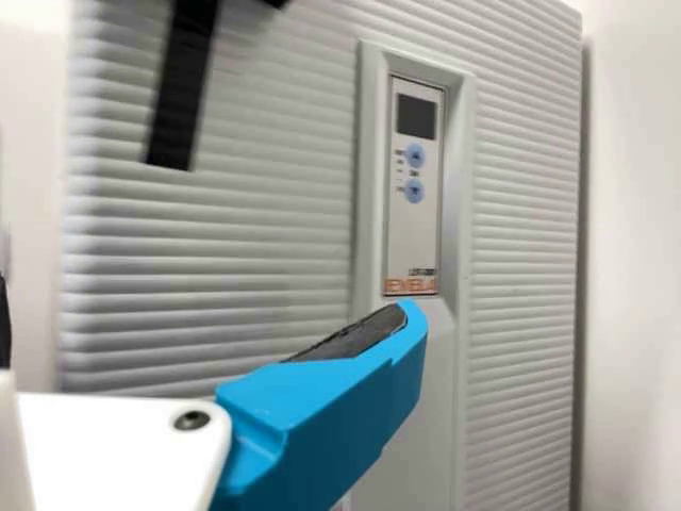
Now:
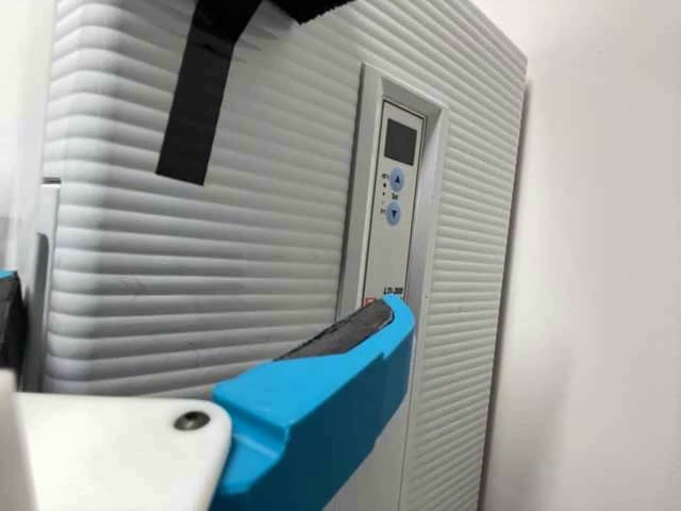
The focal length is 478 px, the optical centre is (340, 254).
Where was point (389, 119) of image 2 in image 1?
[399, 94]
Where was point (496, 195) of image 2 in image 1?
[551, 164]
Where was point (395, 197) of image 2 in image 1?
[414, 174]
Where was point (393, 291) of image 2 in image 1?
[422, 272]
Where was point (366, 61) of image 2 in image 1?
[362, 37]
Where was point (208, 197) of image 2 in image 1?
[197, 183]
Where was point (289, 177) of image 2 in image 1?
[284, 159]
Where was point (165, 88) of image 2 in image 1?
[147, 85]
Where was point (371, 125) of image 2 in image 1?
[375, 101]
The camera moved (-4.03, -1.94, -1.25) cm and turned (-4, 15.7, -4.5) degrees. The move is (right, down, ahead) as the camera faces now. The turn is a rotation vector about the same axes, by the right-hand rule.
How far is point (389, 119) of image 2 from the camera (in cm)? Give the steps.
In image 1: (399, 94)
Lens distortion: small
Corrected for the turn = (399, 94) rotated by (4, -15.7, 4.5) degrees = (281, 56)
Disparity in x = 281 - 389 = -108 px
Pixels from centre = 281 - 340 = -59 px
Depth = (focal length * move right - pixels from centre * move ahead) / disparity = (478 * (-4.03) - (-59) * (-1.25)) / (-108) = (-1926.34 - 73.75) / (-108) = -2000.09 / (-108) = 18.5 cm
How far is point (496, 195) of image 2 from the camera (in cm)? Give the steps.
In image 1: (551, 164)
Lens distortion: small
Corrected for the turn = (551, 164) rotated by (4, -15.7, 4.5) degrees = (417, 148)
Disparity in x = 417 - 496 = -79 px
Pixels from centre = 417 - 340 = 77 px
Depth = (focal length * move right - pixels from centre * move ahead) / disparity = (478 * (-4.03) - 77 * (-1.25)) / (-79) = (-1926.34 - (-96.25)) / (-79) = -1830.09 / (-79) = 23.2 cm
